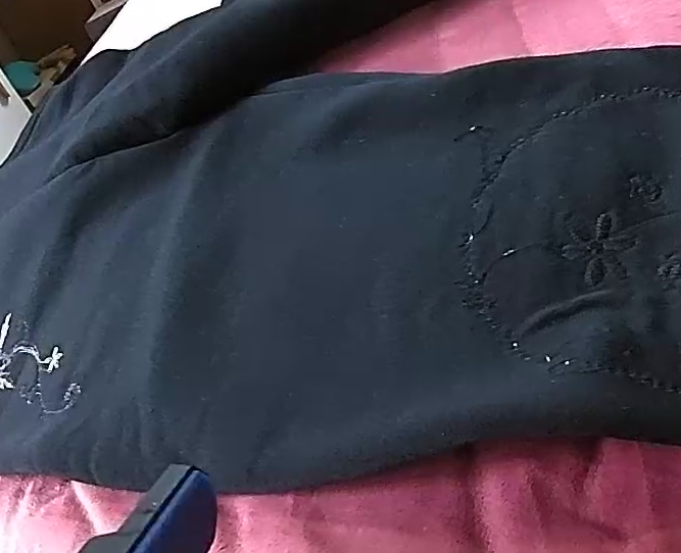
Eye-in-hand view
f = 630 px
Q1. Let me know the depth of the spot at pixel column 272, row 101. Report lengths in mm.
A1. 329 mm

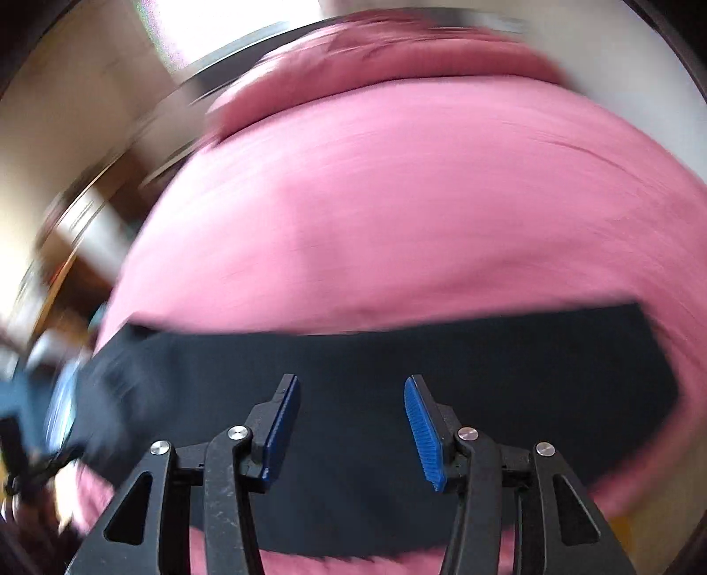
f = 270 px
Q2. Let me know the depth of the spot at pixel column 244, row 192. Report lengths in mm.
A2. 451 mm

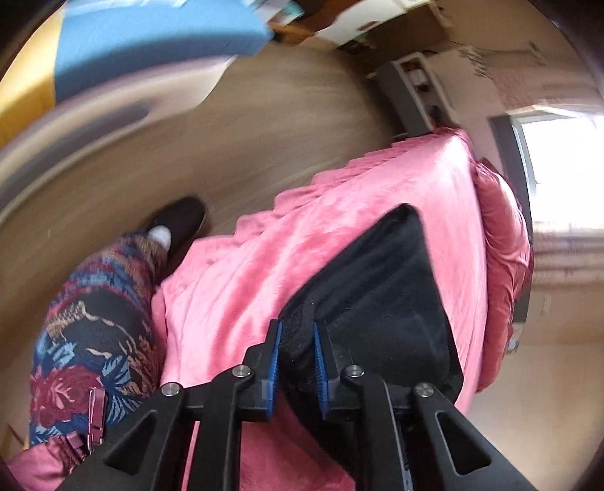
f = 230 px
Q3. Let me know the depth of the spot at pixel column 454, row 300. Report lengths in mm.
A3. 328 mm

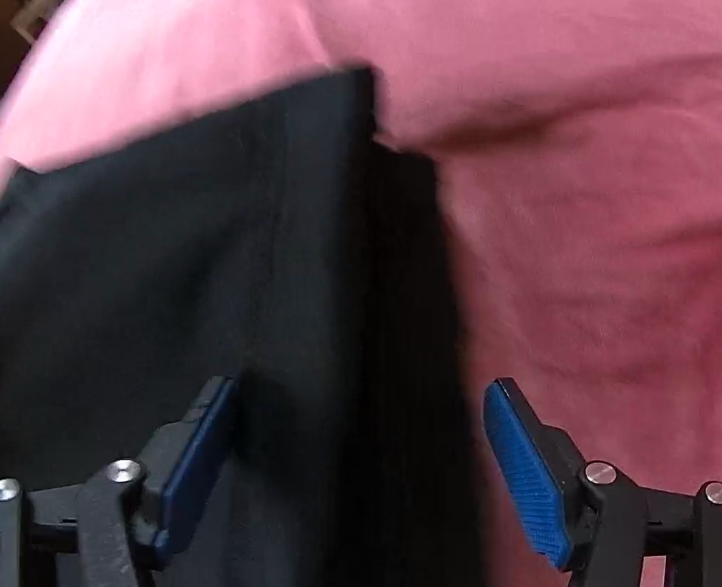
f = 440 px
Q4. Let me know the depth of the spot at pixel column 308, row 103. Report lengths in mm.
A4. 149 mm

